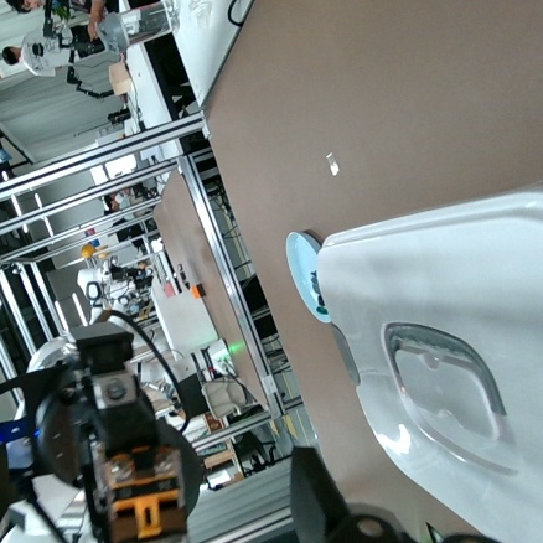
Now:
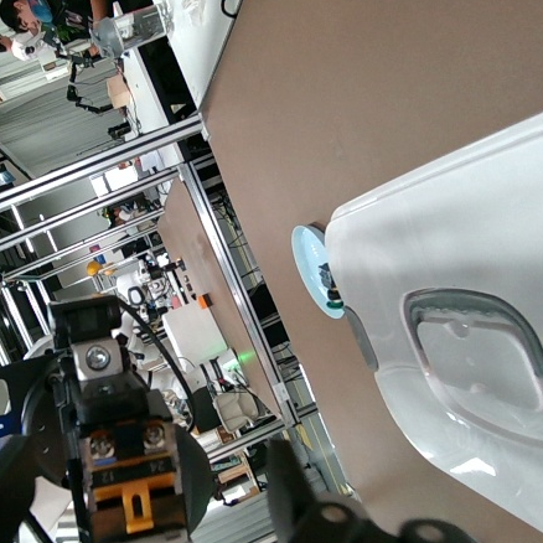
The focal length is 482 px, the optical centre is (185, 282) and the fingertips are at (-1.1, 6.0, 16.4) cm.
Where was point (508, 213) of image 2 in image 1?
[473, 273]
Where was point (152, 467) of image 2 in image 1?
[161, 485]
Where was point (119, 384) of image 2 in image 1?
[134, 415]
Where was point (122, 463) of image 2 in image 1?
[137, 482]
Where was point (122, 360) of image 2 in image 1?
[135, 391]
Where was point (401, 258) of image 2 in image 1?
[383, 292]
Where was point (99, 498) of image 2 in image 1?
[118, 509]
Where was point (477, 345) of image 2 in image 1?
[445, 377]
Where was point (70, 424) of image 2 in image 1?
[84, 436]
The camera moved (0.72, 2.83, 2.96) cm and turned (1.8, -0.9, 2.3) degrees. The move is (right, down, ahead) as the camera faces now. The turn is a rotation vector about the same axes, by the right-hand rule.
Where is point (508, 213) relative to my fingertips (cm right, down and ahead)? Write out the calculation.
Same point in image 1: (473, 273)
Lens distortion: small
Without the rotation = (473, 273) rotated by (-1.8, 0.9, -2.3) degrees = (483, 276)
Shift in y = 276 - 213 = 63 px
Pixels from centre = 276 - 282 = -6 px
Depth = (focal length * move down - pixels from centre * move ahead) / shift = (482 * 2.83 - (-6) * 2.96) / 63 = (1364.06 - (-17.76)) / 63 = 1381.82 / 63 = 21.9 cm
Right of the camera: about 14.9 cm
Down from the camera: about -3.1 cm
Offset = (right, down, depth) - fingertips = (14.9, -3.1, 21.9) - (-1.1, 6.0, 16.4) = (16.0, -9.1, 5.5) cm
Between the fingers? no
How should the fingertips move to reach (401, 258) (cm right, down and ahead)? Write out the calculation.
Same point in image 1: (383, 292)
Lens distortion: small
Without the rotation = (383, 292) rotated by (-1.8, 0.9, -2.3) degrees = (393, 299)
Shift in y = 299 - 258 = 41 px
Pixels from centre = 299 - 282 = 17 px
Depth = (focal length * move down - pixels from centre * move ahead) / shift = (482 * 2.83 - 17 * 2.96) / 41 = (1364.06 - 50.32) / 41 = 1313.74 / 41 = 32.0 cm
Right of the camera = (x - centre x) * depth / focal length = (401 - 185) * 32.0 / 482 = 14.3 cm
Down from the camera = (y - centre y) * depth / focal length = (258 - 282) * 32.0 / 482 = -1.6 cm
Offset = (right, down, depth) - fingertips = (14.3, -1.6, 32.0) - (-1.1, 6.0, 16.4) = (15.4, -7.6, 15.6) cm
Between the fingers? no
